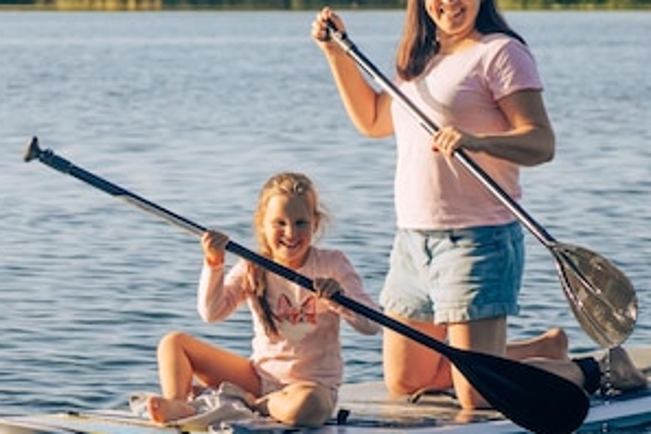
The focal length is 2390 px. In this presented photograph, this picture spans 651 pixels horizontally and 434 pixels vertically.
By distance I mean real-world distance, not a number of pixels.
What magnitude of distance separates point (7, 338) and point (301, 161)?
11.7 meters

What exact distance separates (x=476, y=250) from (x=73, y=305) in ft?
16.9

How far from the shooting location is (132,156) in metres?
23.8

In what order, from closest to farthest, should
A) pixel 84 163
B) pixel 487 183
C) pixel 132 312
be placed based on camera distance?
pixel 487 183 → pixel 132 312 → pixel 84 163

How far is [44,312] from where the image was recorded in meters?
13.2

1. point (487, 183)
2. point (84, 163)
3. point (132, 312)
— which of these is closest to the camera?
point (487, 183)

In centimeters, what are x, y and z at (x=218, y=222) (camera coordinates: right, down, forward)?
(-80, 4, 1777)

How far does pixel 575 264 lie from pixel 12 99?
25.1 metres

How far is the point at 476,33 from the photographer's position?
871 centimetres

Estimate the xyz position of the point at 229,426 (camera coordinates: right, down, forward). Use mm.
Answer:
(-357, 775, 8852)

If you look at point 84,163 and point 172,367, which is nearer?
point 172,367

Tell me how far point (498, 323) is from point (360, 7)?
5621cm

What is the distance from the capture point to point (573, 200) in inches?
765

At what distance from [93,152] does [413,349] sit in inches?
606

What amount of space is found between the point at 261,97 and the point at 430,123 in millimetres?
25315

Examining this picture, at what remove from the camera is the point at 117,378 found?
11131mm

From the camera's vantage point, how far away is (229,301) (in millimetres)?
8798

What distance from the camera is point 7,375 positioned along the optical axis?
36.5 ft

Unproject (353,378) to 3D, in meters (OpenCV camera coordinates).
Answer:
(0.13, 0.76, 11.35)

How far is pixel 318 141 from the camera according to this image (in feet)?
86.2

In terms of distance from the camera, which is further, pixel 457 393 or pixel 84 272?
pixel 84 272

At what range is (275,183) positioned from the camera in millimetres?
8717

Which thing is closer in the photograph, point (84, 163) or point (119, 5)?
point (84, 163)
